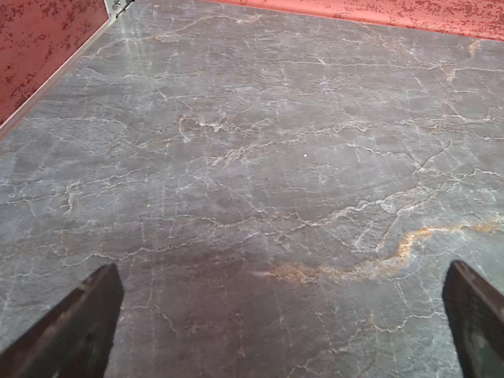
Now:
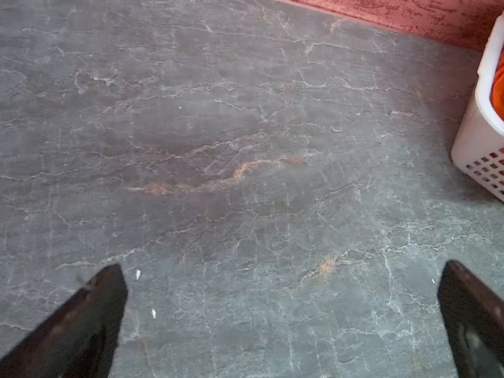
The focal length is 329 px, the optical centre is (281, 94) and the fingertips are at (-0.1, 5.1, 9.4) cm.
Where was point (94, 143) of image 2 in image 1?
[204, 206]
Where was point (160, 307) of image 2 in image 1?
out of view
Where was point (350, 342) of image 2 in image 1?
out of view
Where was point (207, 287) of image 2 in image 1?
out of view
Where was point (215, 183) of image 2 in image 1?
[374, 265]
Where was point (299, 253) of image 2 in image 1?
out of view
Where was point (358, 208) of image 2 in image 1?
out of view
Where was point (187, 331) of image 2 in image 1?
out of view
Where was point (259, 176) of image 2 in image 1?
[438, 254]
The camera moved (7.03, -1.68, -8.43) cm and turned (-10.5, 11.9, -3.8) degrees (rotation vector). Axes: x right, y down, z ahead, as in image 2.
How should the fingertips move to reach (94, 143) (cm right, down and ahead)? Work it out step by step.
Same point in image 1: (204, 206)
Lens distortion: small
With the camera's turn undone = (204, 206) rotated by (10.5, -11.9, 3.8) degrees = (127, 140)
Parallax in x = 127 − 94 = 33 px
Pixels from centre = 127 − 281 = -154 px
Depth = (focal length × move right − pixels from centre × move ahead) ÷ parallax = (329 × 7.03 − (-154) × (-8.43)) ÷ 33 = (2312.87 − 1298.22) ÷ 33 = 1014.65 ÷ 33 = 30.7 cm
Right of the camera ≈ -17.5 cm
Down from the camera ≈ 4.3 cm
Offset = (right, down, depth) − fingertips = (-17.5, 4.3, 30.7) − (-0.1, 5.1, 9.4) = (-17.4, -0.8, 21.3) cm
Between the fingers? no
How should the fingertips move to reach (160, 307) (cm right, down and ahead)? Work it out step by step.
Same point in image 1: out of view, so can't triangulate
Depth ≈ 24.3 cm
Right of the camera ≈ -9.0 cm
Down from the camera ≈ 14.8 cm
Offset = (right, down, depth) − fingertips = (-9.0, 14.8, 24.3) − (-0.1, 5.1, 9.4) = (-8.9, 9.7, 14.9) cm
Between the fingers? no
